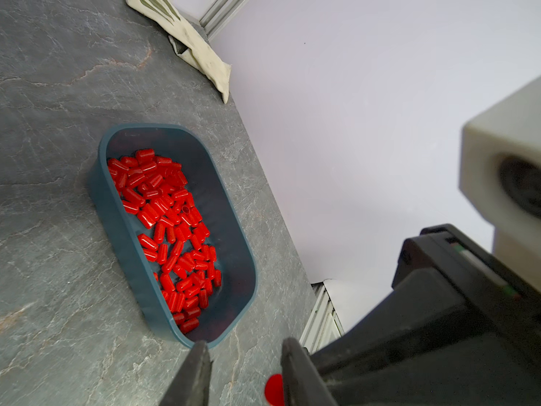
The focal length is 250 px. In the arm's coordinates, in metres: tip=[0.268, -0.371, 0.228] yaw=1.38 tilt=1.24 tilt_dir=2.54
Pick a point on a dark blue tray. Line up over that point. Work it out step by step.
Dark blue tray: pixel (171, 140)
Where the gripper would land: (54, 372)
Error right in the picture ~ 0.030 m
Error up in the picture ~ 0.255 m
Picture right, in the arm's axes = (cos(yaw), sin(yaw)) = (cos(1.38), sin(1.38)) = (0.190, 0.982)
Picture up, in the arm's axes = (-sin(yaw), cos(yaw)) = (-0.982, 0.190)
Move = error right * picture right + error up * picture up = 0.030 * (0.190, 0.982) + 0.255 * (-0.982, 0.190) = (-0.245, 0.078) m
New position = tip + move = (0.268, -0.371) + (-0.245, 0.078) = (0.023, -0.293) m
Length of the move = sqrt((-0.245)**2 + 0.078**2) = 0.257 m
Lined up to begin with (within 0.02 m)? 0.257 >= 0.02, so no
